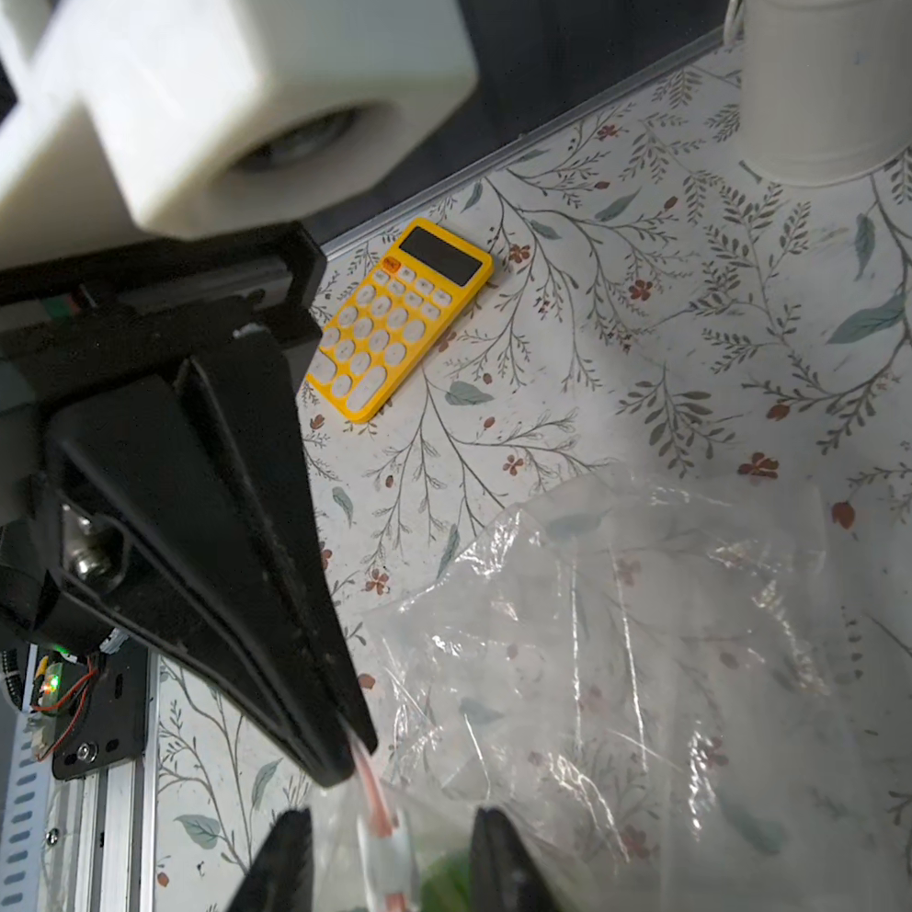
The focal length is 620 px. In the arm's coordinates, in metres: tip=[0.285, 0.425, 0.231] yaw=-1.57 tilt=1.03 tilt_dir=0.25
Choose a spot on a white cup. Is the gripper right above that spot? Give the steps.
White cup: at (840, 67)
Going straight down, the gripper lands at: (588, 865)
Gap right in the picture ≈ 0.168 m
Gap up in the picture ≈ 0.300 m
Picture right, in the arm's axes = (cos(yaw), sin(yaw)) = (cos(-1.57), sin(-1.57)) = (0.001, -1.000)
Picture up, in the arm's axes = (-sin(yaw), cos(yaw)) = (1.000, 0.001)
Move = gap right × picture right + gap up × picture up = 0.168 × (0.001, -1.000) + 0.300 × (1.000, 0.001) = (0.300, -0.168) m
Goal = tip + move = (0.285, 0.425) + (0.300, -0.168) = (0.585, 0.257) m
Length of the move = √(0.300² + (-0.168)²) = 0.344 m
Lined up (within 0.02 m)? 0.344 ≥ 0.02, so no
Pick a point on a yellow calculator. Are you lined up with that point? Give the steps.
Yellow calculator: at (402, 320)
Going straight down, the gripper lands at: (588, 865)
Gap right in the picture ≈ -0.079 m
Gap up in the picture ≈ 0.305 m
Picture right, in the arm's axes = (cos(yaw), sin(yaw)) = (cos(-1.57), sin(-1.57)) = (0.001, -1.000)
Picture up, in the arm's axes = (-sin(yaw), cos(yaw)) = (1.000, 0.001)
Move = gap right × picture right + gap up × picture up = -0.079 × (0.001, -1.000) + 0.305 × (1.000, 0.001) = (0.305, 0.079) m
Goal = tip + move = (0.285, 0.425) + (0.305, 0.079) = (0.590, 0.504) m
Length of the move = √(0.305² + 0.079²) = 0.315 m
Lined up (within 0.02 m)? 0.315 ≥ 0.02, so no
